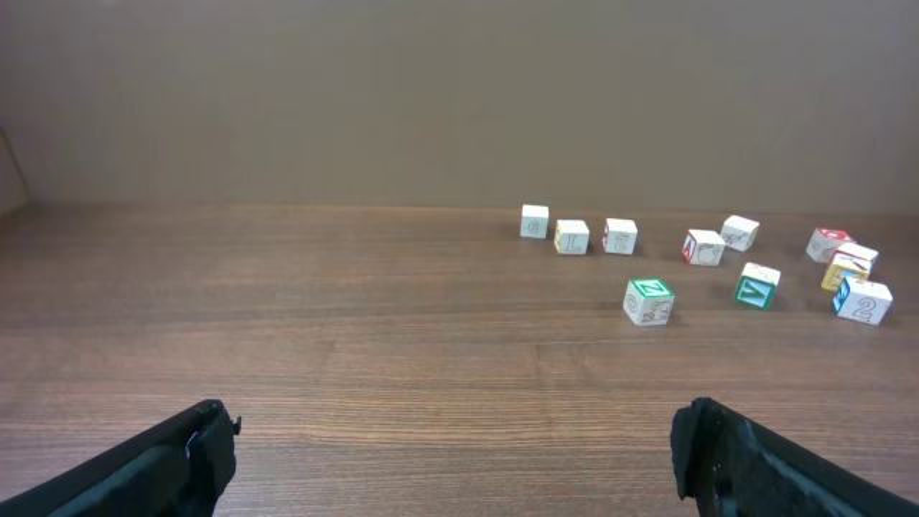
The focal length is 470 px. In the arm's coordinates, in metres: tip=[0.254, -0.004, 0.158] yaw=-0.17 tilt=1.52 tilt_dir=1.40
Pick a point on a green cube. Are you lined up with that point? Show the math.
Green cube: pixel (648, 300)
Spot straight below the gripper: below the image
Offset right in the image ≈ 0.165 m
Offset up in the image ≈ 0.266 m
Image right, in the arm's axes = (cos(yaw), sin(yaw)) = (cos(-0.17), sin(-0.17)) = (0.986, -0.169)
Image up, in the arm's axes = (-sin(yaw), cos(yaw)) = (0.169, 0.986)
Move = offset right × image right + offset up × image up = 0.165 × (0.986, -0.169) + 0.266 × (0.169, 0.986) = (0.208, 0.234) m
New position = tip + move = (0.254, -0.004) + (0.208, 0.234) = (0.462, 0.230) m
Length of the move = √(0.208² + 0.234²) = 0.313 m
Lined up (within 0.02 m)? 0.313 ≥ 0.02, so no
